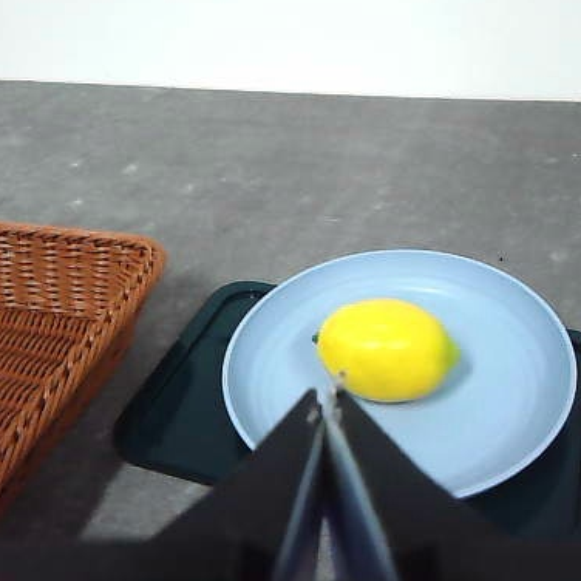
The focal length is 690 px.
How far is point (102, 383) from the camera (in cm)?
42.6
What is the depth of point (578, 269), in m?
0.490
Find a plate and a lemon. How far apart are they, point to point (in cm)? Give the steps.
Plate: pixel (499, 410), depth ~ 38.2 cm
Lemon: pixel (393, 351), depth ~ 36.7 cm
Offset across the image ~ 6.9 cm
Depth offset = 38.2 - 36.7 = 1.5 cm
Straight-line distance = sqrt(offset across the image**2 + depth offset**2) = sqrt(6.9**2 + 1.5**2) = 7.1 cm
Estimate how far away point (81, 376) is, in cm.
36.6
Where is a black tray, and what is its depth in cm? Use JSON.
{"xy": [173, 430], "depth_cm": 39.9}
